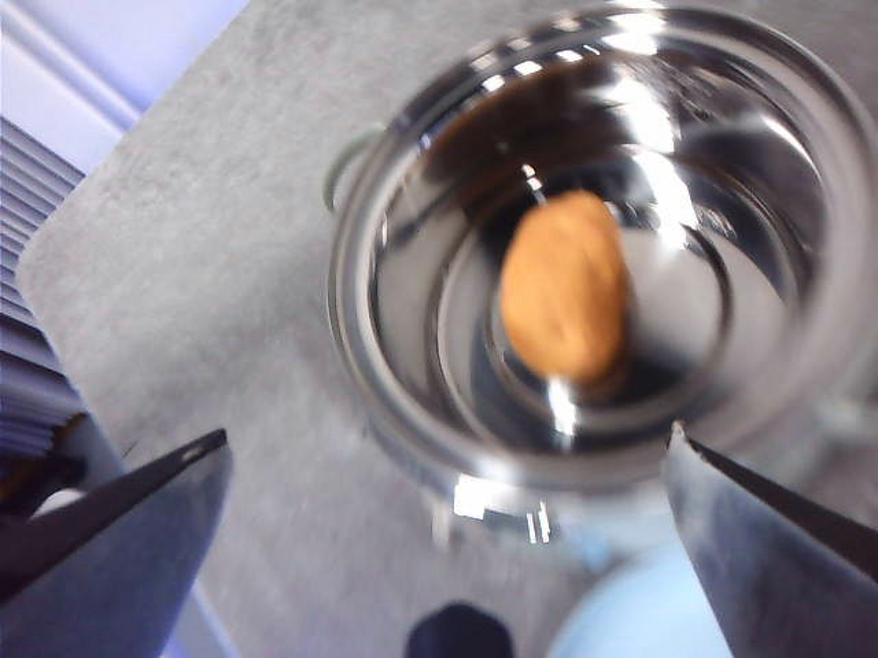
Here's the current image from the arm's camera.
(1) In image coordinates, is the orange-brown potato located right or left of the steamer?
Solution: right
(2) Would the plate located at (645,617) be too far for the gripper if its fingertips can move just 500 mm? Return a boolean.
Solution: false
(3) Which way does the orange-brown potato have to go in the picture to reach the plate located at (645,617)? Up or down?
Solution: down
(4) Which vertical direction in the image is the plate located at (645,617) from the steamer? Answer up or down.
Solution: down
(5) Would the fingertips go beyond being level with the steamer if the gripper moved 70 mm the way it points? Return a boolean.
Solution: false
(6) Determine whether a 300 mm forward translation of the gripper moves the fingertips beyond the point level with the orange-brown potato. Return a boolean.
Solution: true
